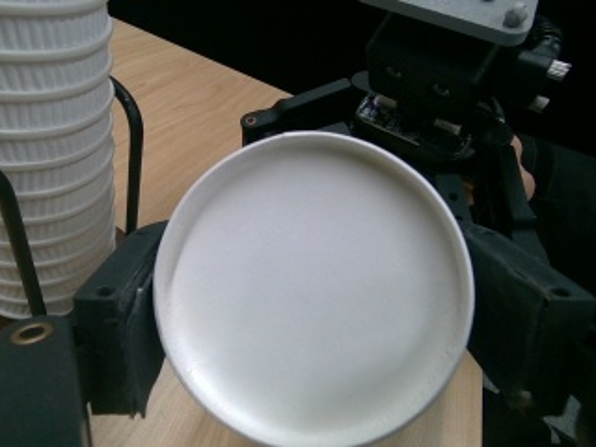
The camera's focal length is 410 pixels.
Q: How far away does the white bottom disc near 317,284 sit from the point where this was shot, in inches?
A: Estimated at 3.2 inches.
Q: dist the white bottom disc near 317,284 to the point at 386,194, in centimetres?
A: approx 2.2 centimetres
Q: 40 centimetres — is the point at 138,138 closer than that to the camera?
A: yes
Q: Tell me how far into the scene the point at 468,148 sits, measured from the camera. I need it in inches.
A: 6.5 inches or so.
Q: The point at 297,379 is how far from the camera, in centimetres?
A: I'd estimate 7.7 centimetres.
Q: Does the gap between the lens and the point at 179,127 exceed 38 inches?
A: no
